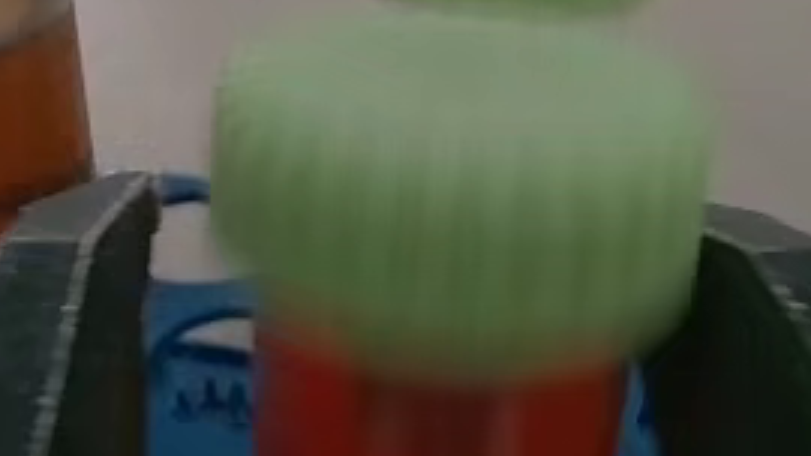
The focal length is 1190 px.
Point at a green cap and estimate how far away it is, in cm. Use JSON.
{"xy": [470, 193], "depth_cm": 6.9}
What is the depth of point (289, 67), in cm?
7.9
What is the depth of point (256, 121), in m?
0.074
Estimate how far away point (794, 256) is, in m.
0.080
